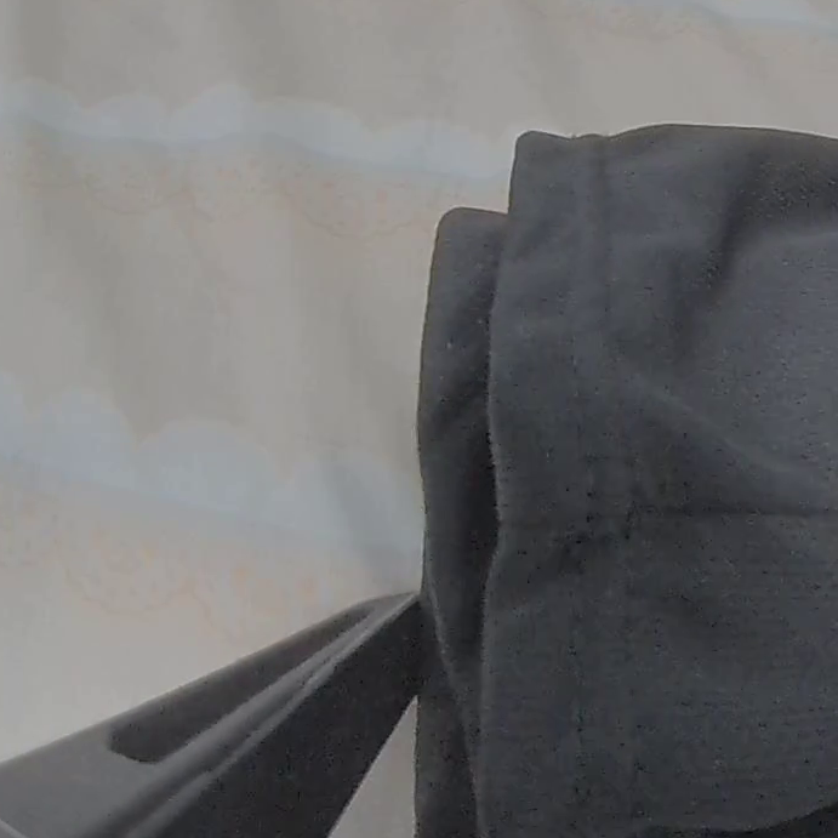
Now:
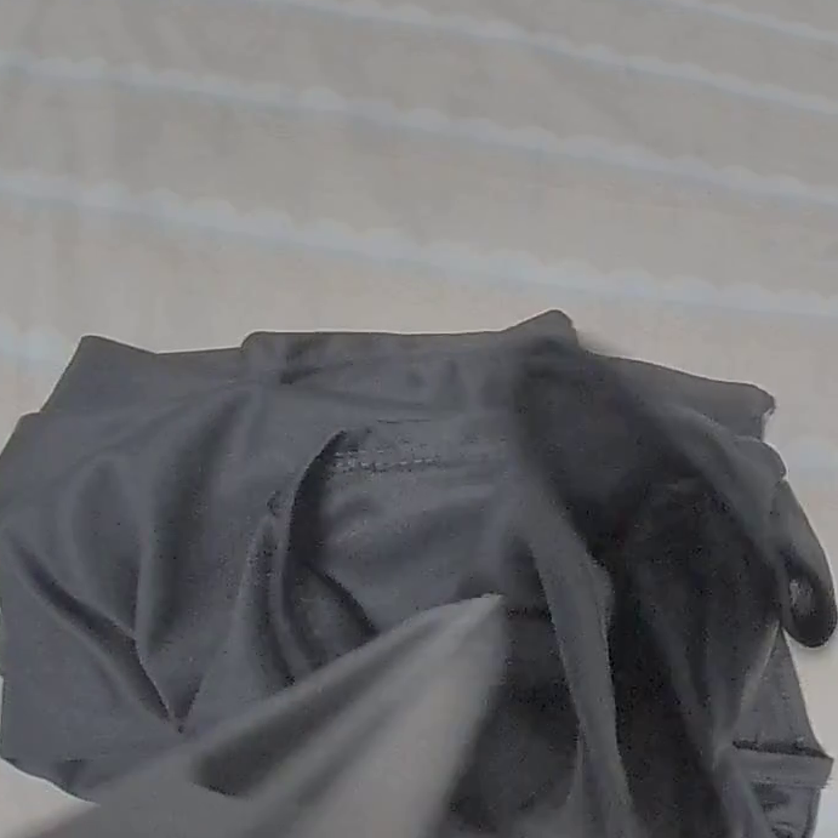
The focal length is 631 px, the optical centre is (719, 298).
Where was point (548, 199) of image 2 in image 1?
out of view
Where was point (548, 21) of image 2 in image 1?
out of view
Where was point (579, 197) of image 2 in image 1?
out of view
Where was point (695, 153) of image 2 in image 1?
out of view
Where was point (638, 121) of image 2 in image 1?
out of view
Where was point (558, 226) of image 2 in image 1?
out of view
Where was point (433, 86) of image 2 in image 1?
out of view
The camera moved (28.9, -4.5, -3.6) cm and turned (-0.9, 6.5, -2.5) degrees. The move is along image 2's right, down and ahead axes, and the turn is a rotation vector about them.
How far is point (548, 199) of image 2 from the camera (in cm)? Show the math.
Match in image 1: out of view, so can't triangulate
Estimated depth ≈ 30.4 cm
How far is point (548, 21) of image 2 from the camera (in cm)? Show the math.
Match in image 1: out of view, so can't triangulate
Estimated depth ≈ 36.3 cm
